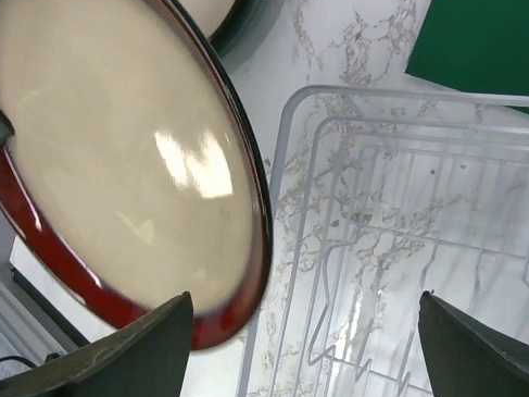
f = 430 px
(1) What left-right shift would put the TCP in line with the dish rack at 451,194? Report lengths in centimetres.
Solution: 11.0 cm to the right
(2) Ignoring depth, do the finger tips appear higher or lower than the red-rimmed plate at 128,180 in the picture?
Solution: lower
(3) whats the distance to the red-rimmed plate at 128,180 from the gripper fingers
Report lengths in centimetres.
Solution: 10.9 cm
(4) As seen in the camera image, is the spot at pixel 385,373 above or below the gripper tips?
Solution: below
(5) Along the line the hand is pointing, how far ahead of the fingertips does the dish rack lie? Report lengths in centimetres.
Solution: 15.9 cm
